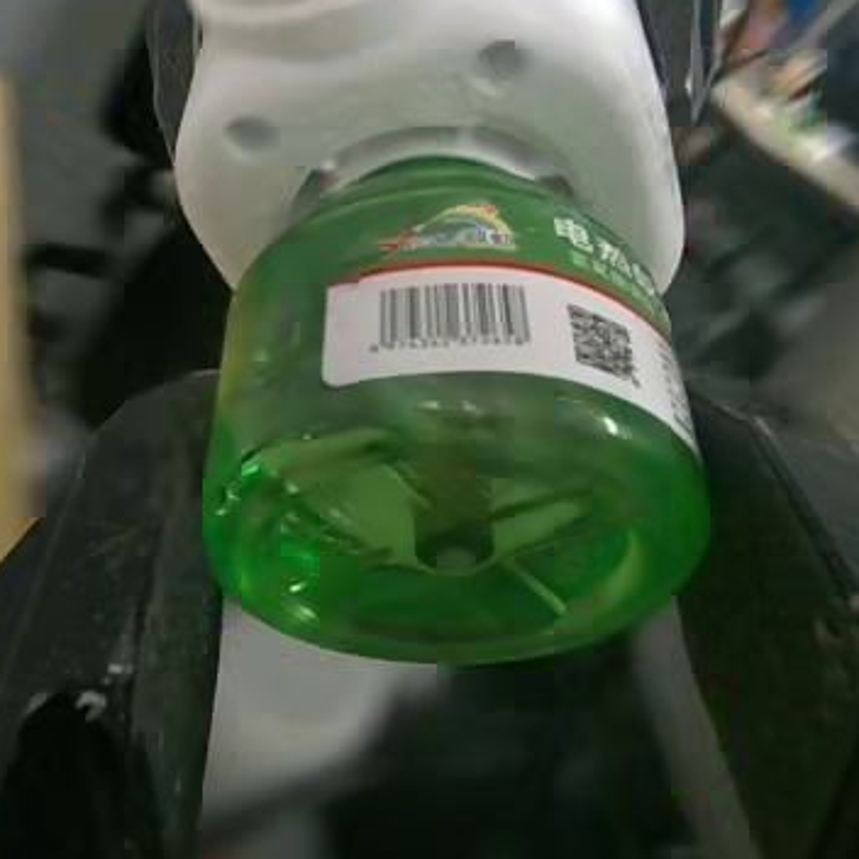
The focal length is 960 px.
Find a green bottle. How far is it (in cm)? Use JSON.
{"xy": [452, 472], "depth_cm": 6.9}
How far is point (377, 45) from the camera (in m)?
0.09
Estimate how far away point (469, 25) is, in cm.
8.7
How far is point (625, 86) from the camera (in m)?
0.09
